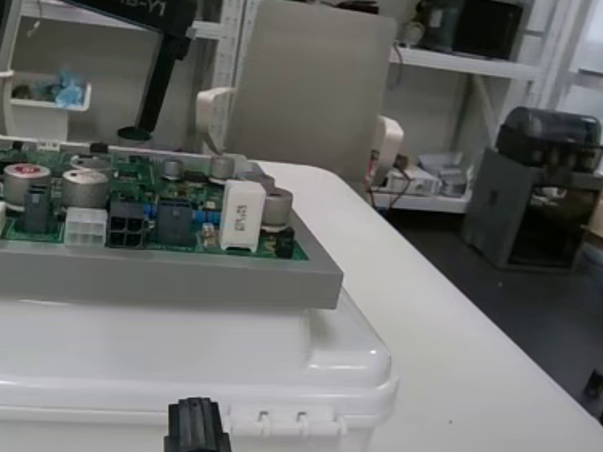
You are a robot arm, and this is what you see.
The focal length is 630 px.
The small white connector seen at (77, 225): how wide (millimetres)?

14mm

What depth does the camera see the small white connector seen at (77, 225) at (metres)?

0.230m

